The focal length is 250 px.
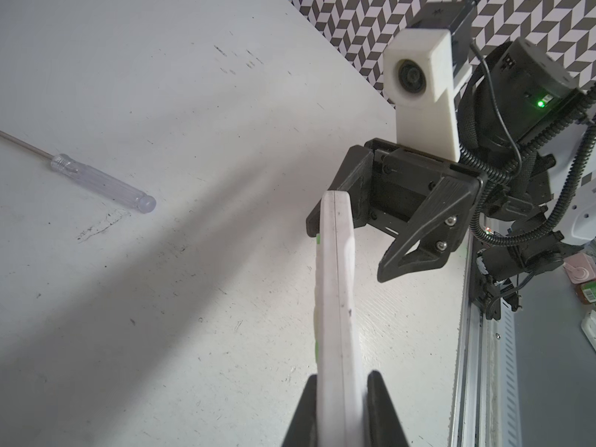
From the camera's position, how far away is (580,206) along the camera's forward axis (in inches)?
12.12

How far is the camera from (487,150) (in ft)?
0.590

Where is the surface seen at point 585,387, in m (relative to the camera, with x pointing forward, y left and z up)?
(0.396, -0.567, -0.302)

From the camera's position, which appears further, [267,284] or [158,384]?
[267,284]

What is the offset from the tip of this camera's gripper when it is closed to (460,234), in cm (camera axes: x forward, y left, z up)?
(7.0, -10.0, 5.1)

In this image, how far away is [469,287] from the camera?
0.402 metres

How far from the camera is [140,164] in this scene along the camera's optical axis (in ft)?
0.936

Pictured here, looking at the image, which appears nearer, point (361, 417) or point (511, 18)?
point (361, 417)

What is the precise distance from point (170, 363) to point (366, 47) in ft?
2.374

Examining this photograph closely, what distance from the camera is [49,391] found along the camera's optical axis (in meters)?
0.180

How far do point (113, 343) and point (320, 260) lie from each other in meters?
0.193

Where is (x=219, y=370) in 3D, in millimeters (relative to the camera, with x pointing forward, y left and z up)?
(215, 65, -117)

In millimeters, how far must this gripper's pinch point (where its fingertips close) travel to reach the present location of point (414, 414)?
252

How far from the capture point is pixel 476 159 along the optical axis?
0.177 metres

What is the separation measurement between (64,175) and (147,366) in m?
0.172

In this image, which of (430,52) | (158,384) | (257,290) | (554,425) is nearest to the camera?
(430,52)

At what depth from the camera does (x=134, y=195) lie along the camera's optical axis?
0.254 meters

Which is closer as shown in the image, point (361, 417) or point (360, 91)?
point (361, 417)

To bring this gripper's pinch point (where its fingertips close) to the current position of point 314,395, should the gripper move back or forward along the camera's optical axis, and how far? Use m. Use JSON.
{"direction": "back", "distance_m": 0.023}

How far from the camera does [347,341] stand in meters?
0.073

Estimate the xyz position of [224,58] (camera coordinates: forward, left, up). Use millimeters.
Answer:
(426, 108, 235)

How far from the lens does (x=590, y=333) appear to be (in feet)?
1.567

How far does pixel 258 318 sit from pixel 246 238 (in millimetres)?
83

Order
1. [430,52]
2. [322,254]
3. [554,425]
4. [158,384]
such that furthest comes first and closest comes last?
[554,425] > [158,384] > [430,52] > [322,254]

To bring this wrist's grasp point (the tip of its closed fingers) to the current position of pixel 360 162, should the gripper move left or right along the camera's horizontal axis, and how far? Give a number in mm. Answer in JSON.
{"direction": "right", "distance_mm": 35}

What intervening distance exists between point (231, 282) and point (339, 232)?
0.180 metres

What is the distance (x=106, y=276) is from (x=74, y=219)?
0.180 feet
